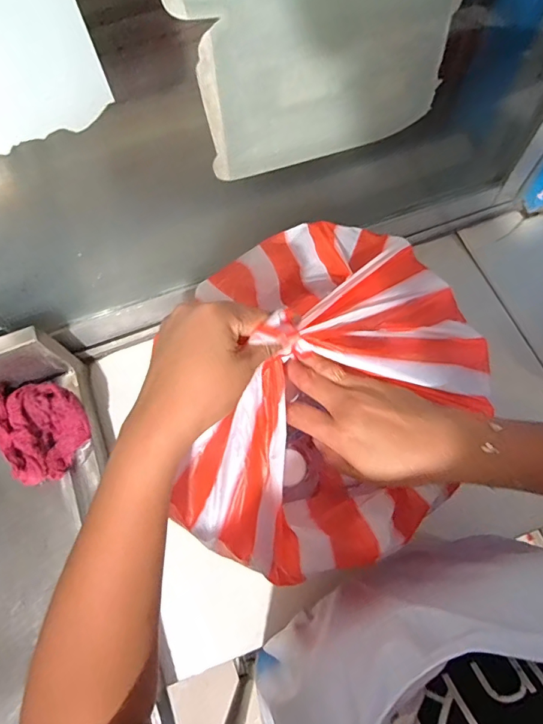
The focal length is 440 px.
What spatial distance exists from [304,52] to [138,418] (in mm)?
321

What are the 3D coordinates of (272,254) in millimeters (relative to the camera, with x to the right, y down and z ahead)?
(1, -105, 434)

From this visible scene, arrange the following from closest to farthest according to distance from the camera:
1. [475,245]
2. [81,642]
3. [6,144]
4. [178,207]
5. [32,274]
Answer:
[81,642] < [6,144] < [32,274] < [178,207] < [475,245]

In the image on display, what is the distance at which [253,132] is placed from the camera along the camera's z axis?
1.360 ft

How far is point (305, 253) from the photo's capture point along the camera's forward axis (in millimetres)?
443

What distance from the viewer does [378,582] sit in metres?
0.381

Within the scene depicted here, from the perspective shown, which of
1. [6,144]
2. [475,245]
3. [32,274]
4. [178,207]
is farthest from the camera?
[475,245]

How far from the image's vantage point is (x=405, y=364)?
1.188 ft

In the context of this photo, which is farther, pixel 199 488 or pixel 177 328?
pixel 199 488

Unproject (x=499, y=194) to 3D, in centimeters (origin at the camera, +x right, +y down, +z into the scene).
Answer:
(34.5, -25.4, 67.2)

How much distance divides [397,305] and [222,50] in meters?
0.249

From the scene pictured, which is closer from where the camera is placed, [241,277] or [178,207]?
[241,277]

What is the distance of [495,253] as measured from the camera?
658 mm

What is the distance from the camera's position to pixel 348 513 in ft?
1.173

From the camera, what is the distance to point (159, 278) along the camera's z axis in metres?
0.575

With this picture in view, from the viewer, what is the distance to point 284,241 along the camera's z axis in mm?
442

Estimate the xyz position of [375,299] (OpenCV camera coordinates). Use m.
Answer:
(0.093, -0.056, 0.398)

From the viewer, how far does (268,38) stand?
13.62 inches

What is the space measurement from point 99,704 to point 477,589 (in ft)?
0.802

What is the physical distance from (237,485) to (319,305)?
0.525 ft

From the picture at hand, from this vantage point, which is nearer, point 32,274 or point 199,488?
point 199,488

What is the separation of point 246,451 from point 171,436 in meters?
0.089

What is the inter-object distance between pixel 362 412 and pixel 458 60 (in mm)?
705
